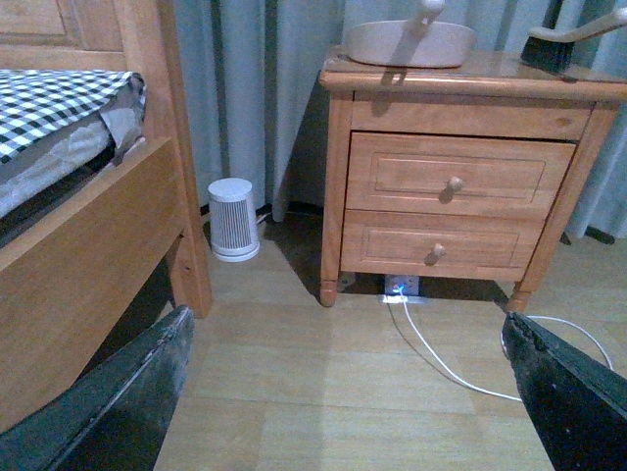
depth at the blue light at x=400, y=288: 894 mm
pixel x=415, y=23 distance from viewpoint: 588 mm
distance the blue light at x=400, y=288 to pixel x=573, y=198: 382 mm
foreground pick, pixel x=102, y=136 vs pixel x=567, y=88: pixel x=102, y=136
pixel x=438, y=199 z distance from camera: 711 mm
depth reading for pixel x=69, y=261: 380 mm
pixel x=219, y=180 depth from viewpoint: 952 mm
